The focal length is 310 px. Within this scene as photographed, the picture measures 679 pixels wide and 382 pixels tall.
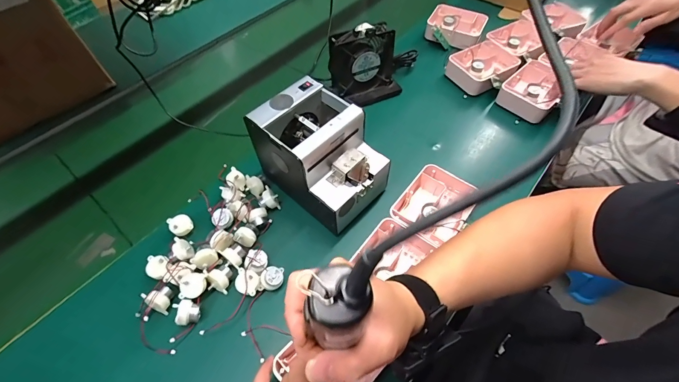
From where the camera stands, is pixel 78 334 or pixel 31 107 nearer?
pixel 78 334

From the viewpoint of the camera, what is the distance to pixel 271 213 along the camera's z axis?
52.0 centimetres

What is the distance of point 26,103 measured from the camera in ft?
2.15

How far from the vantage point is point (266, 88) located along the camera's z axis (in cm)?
73.3

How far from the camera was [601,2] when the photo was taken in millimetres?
830

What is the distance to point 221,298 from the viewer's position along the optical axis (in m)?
0.45

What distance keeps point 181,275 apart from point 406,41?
0.69 m

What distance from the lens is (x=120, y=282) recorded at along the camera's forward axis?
48.9 cm

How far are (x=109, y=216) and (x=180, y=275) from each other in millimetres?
219

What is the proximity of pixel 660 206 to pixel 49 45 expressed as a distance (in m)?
0.98

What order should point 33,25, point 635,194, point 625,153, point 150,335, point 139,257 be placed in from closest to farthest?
point 635,194
point 150,335
point 139,257
point 33,25
point 625,153

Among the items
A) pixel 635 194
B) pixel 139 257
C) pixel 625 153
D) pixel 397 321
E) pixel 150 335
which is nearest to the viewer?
pixel 397 321

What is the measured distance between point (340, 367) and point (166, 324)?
13.42 inches

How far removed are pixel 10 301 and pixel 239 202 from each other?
407mm

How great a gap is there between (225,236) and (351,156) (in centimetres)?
22.6

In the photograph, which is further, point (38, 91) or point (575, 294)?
point (38, 91)

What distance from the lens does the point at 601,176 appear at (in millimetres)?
769

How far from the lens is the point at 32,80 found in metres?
0.65

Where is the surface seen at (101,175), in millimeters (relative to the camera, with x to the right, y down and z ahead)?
(-480, -31, 636)

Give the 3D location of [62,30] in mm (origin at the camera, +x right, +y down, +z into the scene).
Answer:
(-559, -323, 641)

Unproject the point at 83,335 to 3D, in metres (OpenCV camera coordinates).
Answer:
(-0.372, 0.210, 0.457)

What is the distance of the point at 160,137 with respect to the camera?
70.5cm

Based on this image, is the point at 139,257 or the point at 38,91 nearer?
the point at 139,257
